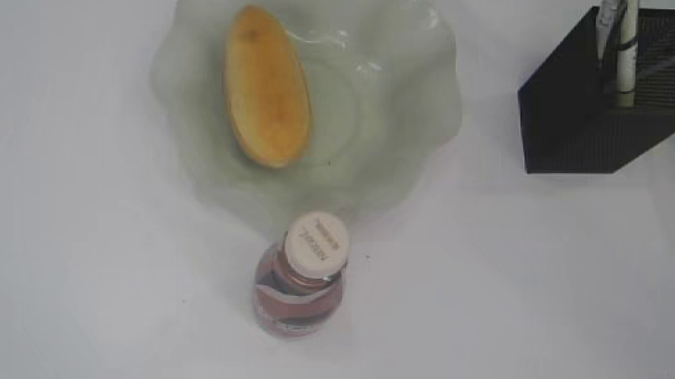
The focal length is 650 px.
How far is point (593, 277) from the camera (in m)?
0.494
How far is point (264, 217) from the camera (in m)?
0.488
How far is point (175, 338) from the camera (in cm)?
46.6
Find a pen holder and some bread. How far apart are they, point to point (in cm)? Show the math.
Pen holder: pixel (576, 132), depth ≈ 44.4 cm
Bread: pixel (268, 106), depth ≈ 44.1 cm
Gap in the image plane ≈ 20.9 cm
Depth gap = 44.4 − 44.1 = 0.3 cm
Distance = √(gap in the image plane² + depth gap²) = √(20.9² + 0.3²) = 20.9 cm
